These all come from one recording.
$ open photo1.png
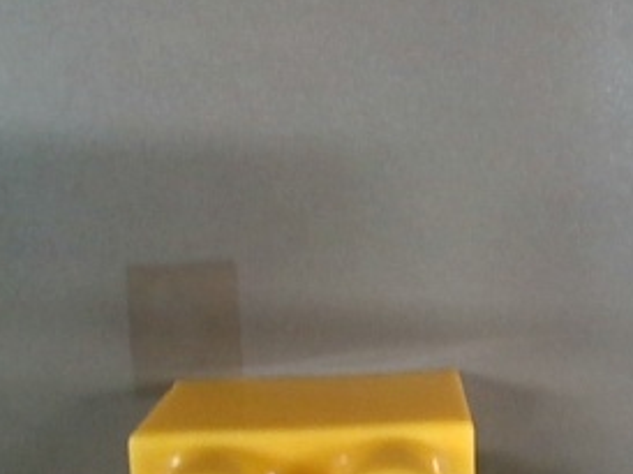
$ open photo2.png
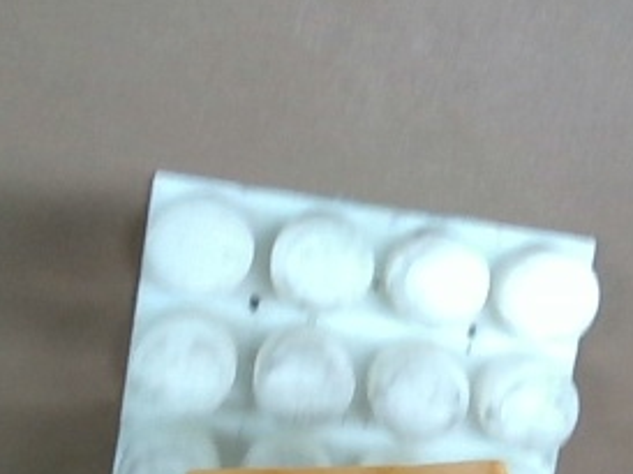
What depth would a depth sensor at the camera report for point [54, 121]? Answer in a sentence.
Relative to the camera, point [54, 121] sits at a depth of 9.9 inches.
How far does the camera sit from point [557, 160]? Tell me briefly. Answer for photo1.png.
From the lens, point [557, 160] is about 7.5 inches away.
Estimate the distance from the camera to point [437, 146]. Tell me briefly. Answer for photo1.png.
The camera sees point [437, 146] at a depth of 7.6 inches.
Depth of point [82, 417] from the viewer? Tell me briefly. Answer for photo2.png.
Judging by eye, point [82, 417] is 10.3 inches from the camera.
